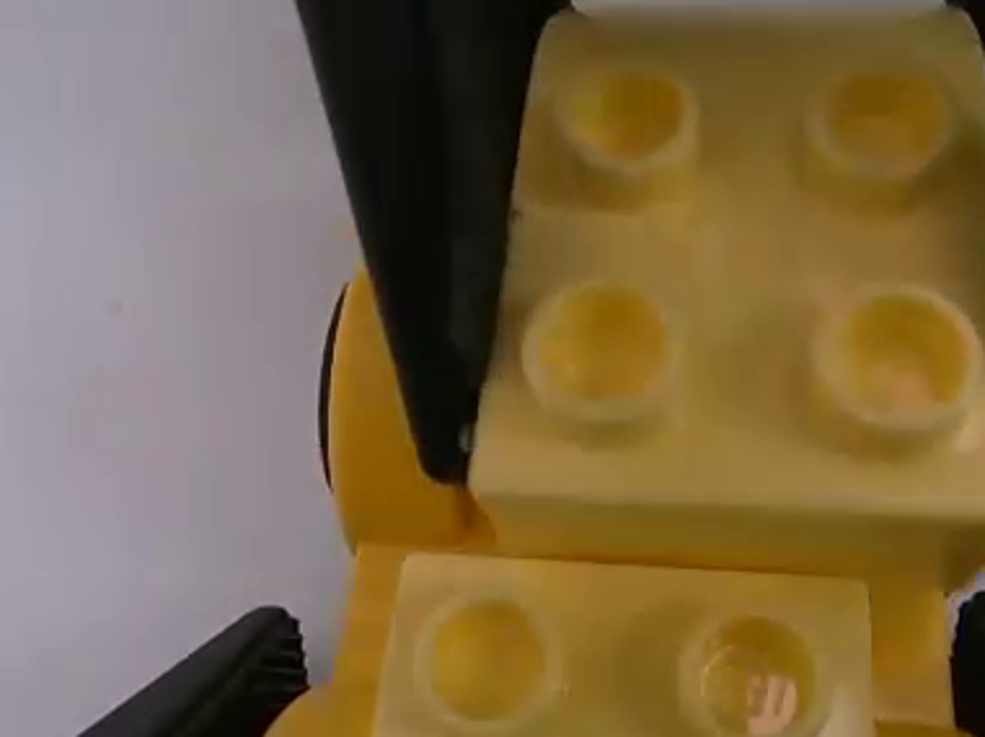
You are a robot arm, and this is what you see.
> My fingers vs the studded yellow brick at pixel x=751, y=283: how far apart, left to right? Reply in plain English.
I'd say 8 millimeters right.
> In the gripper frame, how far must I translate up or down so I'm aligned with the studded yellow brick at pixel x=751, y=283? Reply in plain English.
I'd say 45 millimeters up.
